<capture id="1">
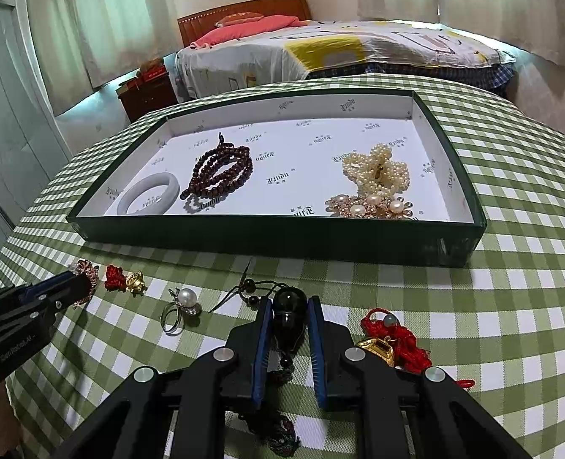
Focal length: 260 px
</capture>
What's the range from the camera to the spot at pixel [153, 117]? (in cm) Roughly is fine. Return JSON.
{"estimate_cm": 48}
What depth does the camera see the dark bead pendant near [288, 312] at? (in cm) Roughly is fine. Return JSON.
{"estimate_cm": 11}
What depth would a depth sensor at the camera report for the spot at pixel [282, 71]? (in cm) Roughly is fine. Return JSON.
{"estimate_cm": 53}
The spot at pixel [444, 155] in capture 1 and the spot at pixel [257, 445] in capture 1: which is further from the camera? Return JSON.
{"estimate": "spot at pixel [444, 155] in capture 1"}
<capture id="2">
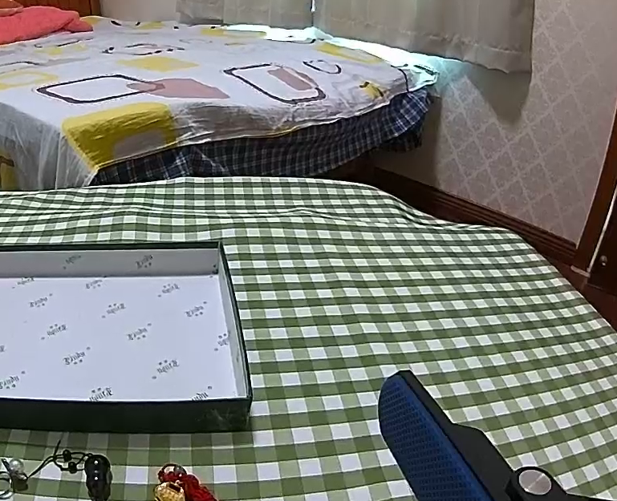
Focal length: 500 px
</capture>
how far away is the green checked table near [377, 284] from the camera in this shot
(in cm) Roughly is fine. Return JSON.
{"estimate_cm": 53}
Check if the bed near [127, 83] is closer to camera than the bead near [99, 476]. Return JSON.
{"estimate": false}
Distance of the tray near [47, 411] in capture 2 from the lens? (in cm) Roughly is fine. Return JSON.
{"estimate_cm": 29}
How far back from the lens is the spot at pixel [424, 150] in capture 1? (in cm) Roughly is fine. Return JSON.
{"estimate_cm": 21}
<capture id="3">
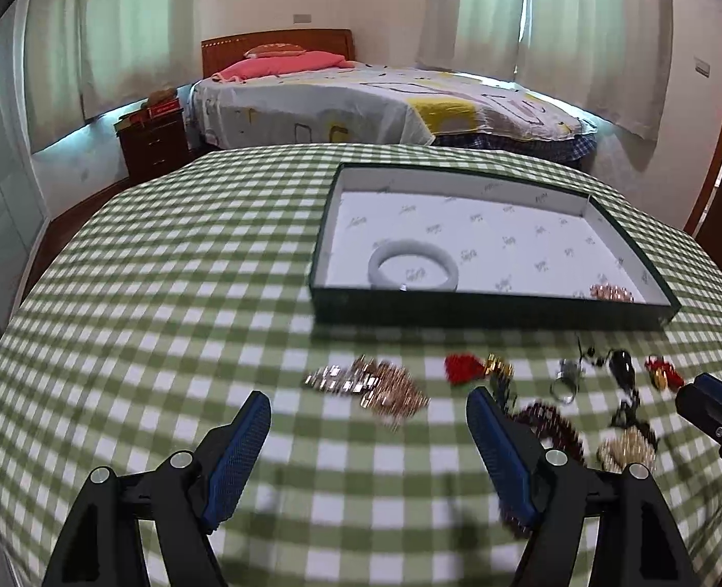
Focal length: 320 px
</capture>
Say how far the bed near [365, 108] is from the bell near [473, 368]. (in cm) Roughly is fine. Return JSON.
{"estimate_cm": 66}
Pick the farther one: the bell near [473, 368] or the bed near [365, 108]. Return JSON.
{"estimate": "bed"}
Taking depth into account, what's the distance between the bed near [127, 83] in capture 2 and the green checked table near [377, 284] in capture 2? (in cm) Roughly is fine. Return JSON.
{"estimate_cm": 74}
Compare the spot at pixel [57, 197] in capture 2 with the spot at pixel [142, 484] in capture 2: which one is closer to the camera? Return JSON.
{"estimate": "spot at pixel [142, 484] in capture 2"}
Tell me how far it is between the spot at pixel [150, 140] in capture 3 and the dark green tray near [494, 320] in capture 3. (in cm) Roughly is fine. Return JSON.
{"estimate_cm": 218}
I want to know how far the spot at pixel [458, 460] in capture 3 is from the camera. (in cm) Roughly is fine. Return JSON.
{"estimate_cm": 14}
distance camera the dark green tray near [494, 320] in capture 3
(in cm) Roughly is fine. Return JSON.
{"estimate_cm": 20}
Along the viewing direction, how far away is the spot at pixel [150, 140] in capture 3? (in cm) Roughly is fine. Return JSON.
{"estimate_cm": 151}
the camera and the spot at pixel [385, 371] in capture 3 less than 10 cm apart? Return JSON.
{"estimate": false}
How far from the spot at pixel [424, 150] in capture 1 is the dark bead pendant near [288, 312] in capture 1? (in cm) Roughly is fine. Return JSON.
{"estimate_cm": 20}
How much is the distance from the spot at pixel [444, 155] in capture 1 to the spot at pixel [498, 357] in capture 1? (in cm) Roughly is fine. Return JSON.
{"estimate_cm": 14}
